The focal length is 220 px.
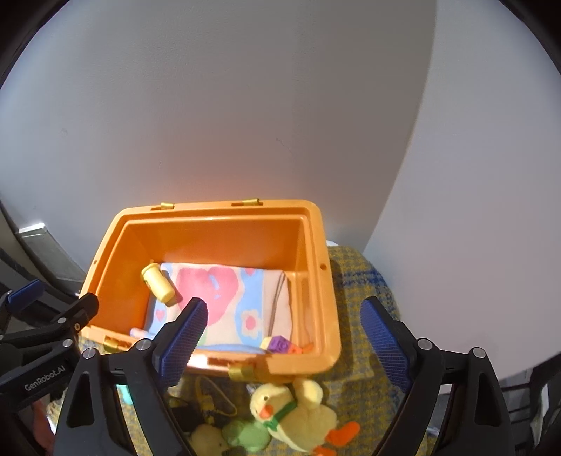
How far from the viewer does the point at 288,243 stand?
28.8 centimetres

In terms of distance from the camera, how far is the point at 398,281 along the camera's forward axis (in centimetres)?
34.8

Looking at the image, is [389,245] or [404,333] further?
[389,245]

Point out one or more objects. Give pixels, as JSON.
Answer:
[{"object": "yellow duck plush", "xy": [294, 421]}, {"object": "green soft toy", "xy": [246, 436]}]

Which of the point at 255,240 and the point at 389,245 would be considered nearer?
the point at 255,240

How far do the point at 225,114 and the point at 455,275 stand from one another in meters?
0.377

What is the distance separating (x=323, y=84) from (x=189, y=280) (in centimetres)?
33.1

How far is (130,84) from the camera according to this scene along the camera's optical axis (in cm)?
18.5

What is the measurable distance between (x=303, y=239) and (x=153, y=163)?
0.280m

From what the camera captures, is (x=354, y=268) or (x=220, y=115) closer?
(x=220, y=115)

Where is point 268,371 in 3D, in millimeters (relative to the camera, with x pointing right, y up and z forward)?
(-12, -103, 138)

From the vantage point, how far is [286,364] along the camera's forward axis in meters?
0.142

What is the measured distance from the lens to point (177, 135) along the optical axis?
0.263 m

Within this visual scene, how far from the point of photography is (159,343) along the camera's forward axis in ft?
0.219

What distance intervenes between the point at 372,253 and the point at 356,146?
0.770 feet

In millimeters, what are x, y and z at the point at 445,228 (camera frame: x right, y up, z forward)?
(234, 10, 245)

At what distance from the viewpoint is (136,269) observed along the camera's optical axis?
0.885 ft

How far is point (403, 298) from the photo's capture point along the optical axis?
32.6 centimetres
